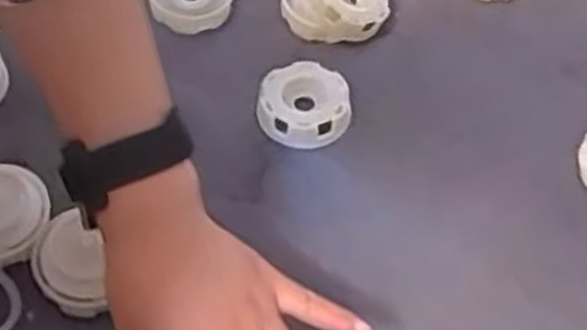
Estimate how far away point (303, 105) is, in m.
0.580
